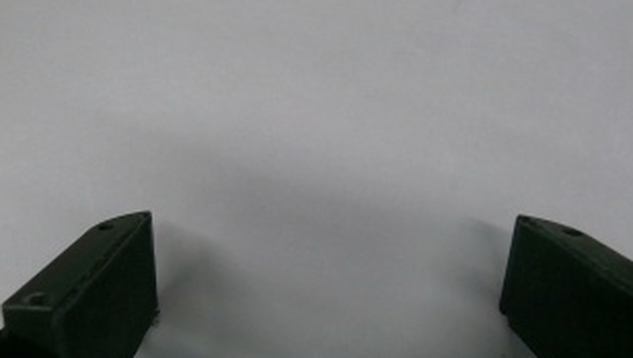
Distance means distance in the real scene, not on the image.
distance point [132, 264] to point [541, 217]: 11 cm
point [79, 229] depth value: 12 cm
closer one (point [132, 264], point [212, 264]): point [132, 264]
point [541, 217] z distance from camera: 13 cm
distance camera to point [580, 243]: 8 cm
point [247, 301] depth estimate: 12 cm
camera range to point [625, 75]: 15 cm
